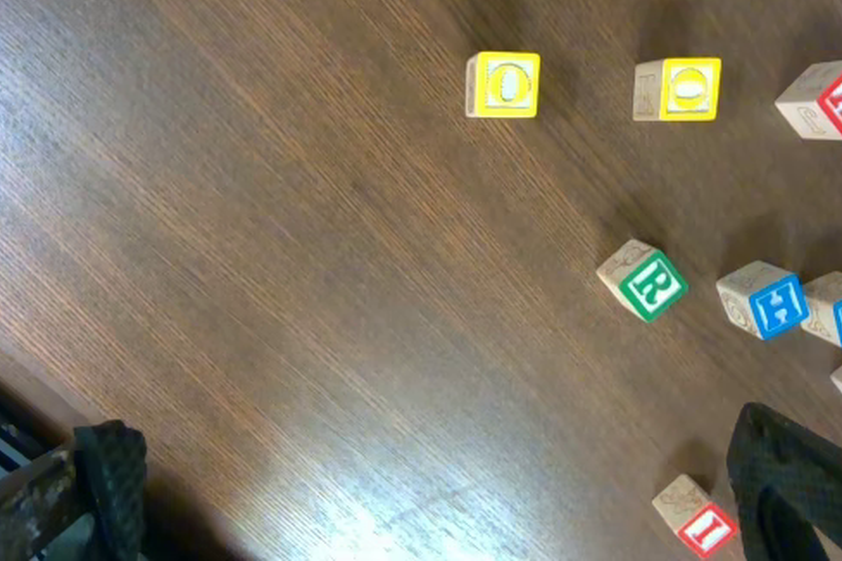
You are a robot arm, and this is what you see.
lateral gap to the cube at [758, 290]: 0.188 meters right
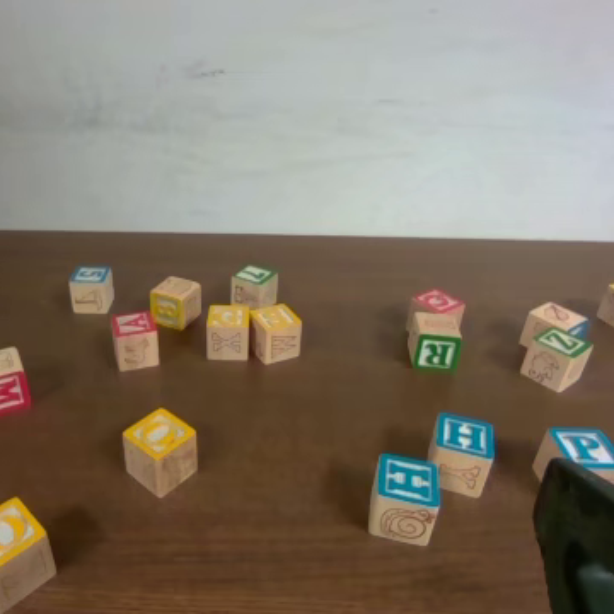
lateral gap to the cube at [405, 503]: 0.086 meters right
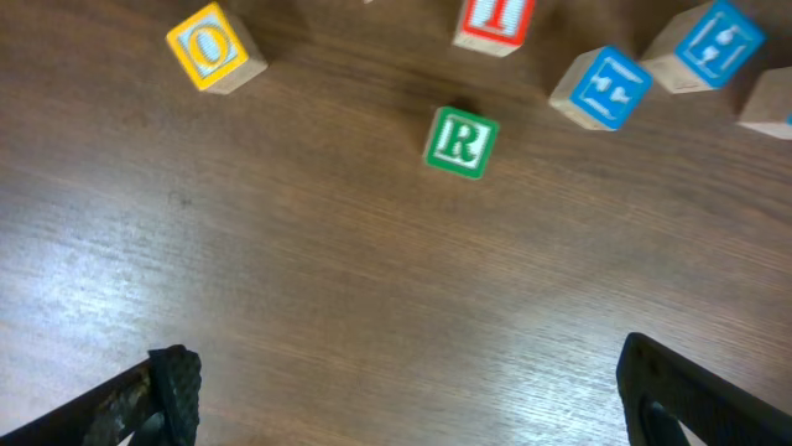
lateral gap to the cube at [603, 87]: 0.101 meters right
